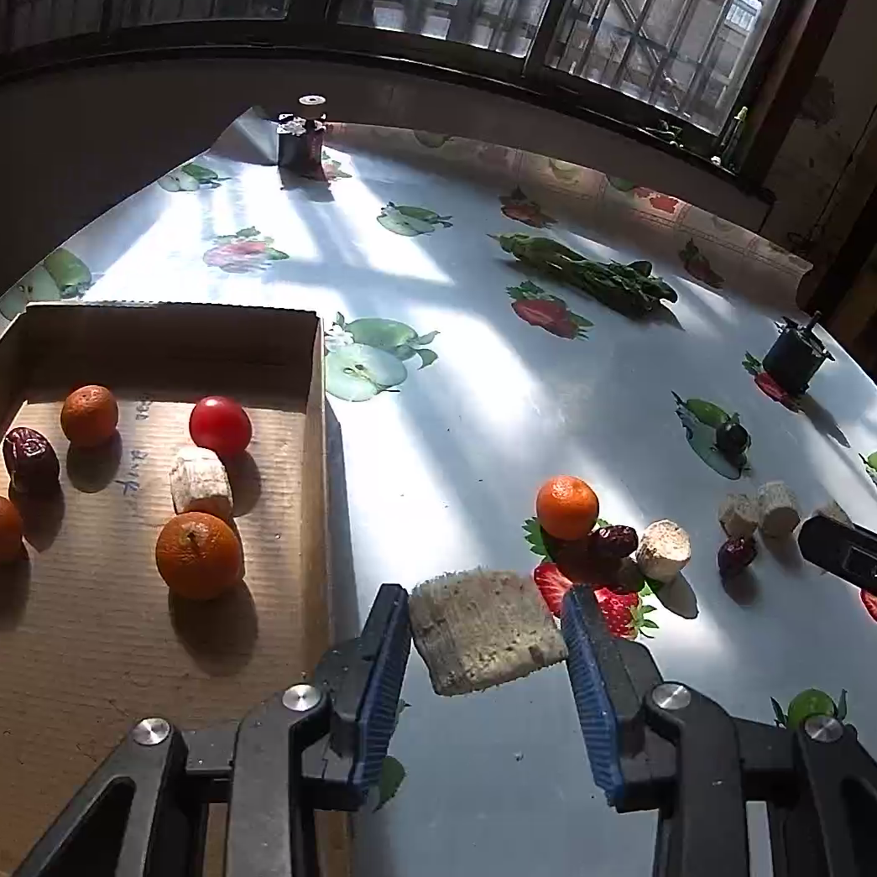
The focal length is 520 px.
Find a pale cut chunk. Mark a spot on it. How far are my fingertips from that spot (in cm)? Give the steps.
Where the fingertips would meet: at (486, 598), depth ≈ 13.1 cm
Pale cut chunk: at (486, 631), depth ≈ 10.2 cm
Ahead = object depth − fingertip depth = 10.2 − 13.1 = -2.9 cm
Right of the fingertips ≈ 0.0 cm
Down from the fingertips ≈ 0.0 cm
Total distance = √(ahead² + right² + down²) = √((-2.9)² + 0.0² + 0.0²) = 2.9 cm
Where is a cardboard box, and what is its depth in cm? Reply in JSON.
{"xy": [70, 638], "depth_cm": 14.8}
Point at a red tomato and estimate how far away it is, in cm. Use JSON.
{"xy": [221, 425], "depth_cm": 21.7}
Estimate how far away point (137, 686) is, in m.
0.149
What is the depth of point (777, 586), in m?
0.287
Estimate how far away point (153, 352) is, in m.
0.256
